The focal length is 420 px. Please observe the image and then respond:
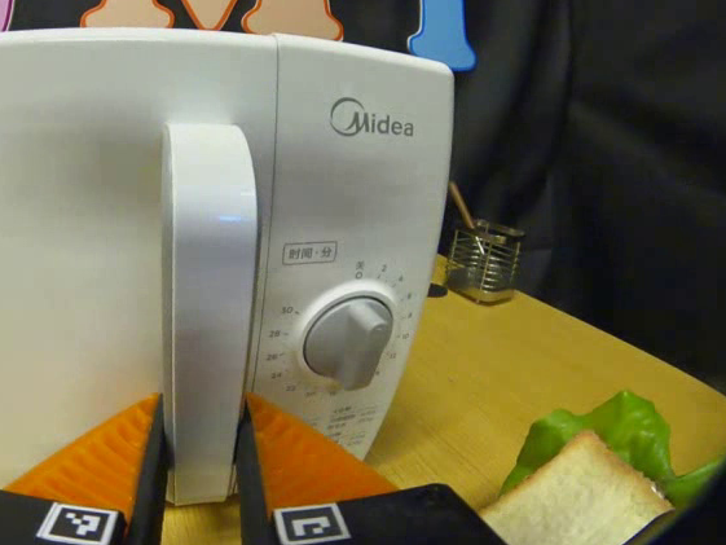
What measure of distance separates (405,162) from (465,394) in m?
0.261

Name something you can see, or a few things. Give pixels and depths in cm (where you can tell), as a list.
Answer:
- sandwich (575, 514)
- wooden table (510, 359): 39.9 cm

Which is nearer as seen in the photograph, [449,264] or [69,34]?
[69,34]

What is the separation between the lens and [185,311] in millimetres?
89

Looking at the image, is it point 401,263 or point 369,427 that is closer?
point 401,263

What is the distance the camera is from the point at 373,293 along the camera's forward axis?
0.489 ft

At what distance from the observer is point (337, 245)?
13.6 centimetres

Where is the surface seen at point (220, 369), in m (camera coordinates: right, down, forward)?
(-0.035, 0.030, 0.101)

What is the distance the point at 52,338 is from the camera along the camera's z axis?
0.338 feet

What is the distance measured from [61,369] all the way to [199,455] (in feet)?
0.189

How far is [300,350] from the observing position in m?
0.146

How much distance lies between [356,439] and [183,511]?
0.321ft

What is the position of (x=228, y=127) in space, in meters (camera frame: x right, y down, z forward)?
(-0.033, -0.043, 0.097)

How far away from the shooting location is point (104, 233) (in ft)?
0.324

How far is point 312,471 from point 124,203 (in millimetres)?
100

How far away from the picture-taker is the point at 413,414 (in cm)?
30.0

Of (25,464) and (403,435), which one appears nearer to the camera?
(25,464)

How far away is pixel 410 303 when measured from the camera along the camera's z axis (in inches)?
6.48
